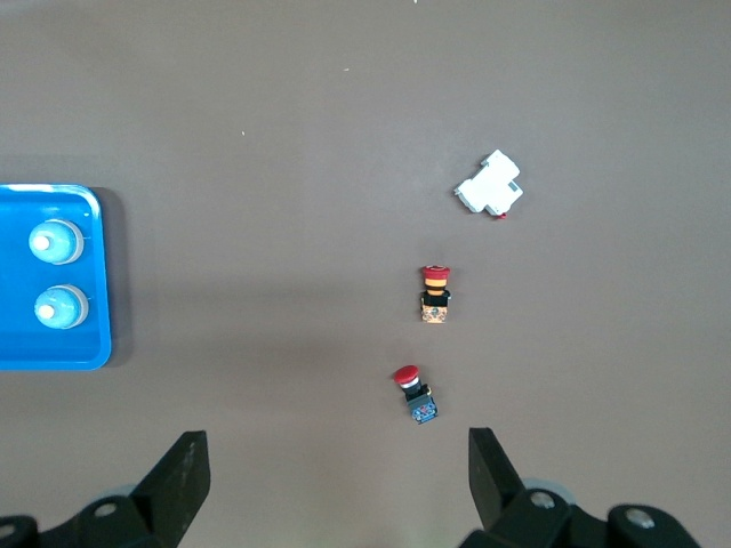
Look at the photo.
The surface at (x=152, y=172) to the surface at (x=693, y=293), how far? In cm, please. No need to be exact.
Around 79 centimeters.
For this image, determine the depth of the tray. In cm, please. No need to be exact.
Around 61 centimeters.
